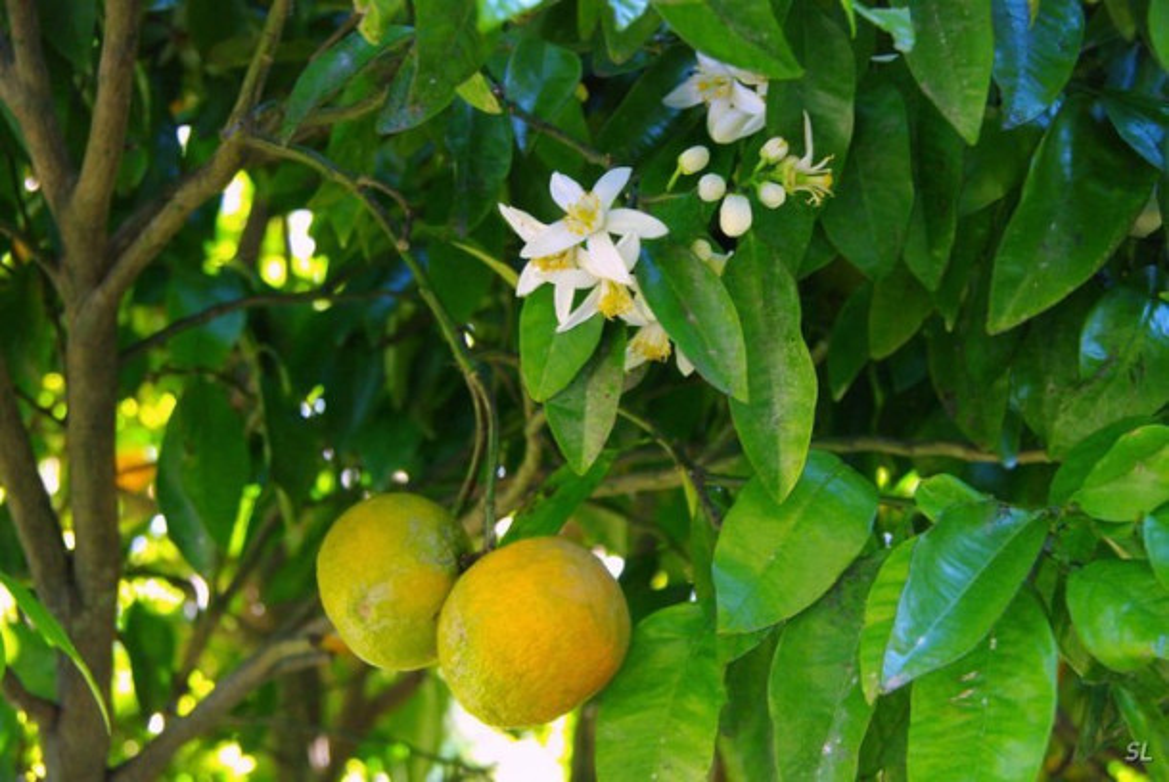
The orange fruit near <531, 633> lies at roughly thirty-seven inches from the camera.
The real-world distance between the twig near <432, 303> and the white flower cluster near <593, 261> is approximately four inches.
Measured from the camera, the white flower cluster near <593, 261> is thirty-seven inches away.
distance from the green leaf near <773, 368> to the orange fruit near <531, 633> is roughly five inches
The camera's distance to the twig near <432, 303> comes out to forty inches.
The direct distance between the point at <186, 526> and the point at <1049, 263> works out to nineteen inches.
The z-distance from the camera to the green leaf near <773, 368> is thirty-seven inches.
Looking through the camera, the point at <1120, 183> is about forty inches away.
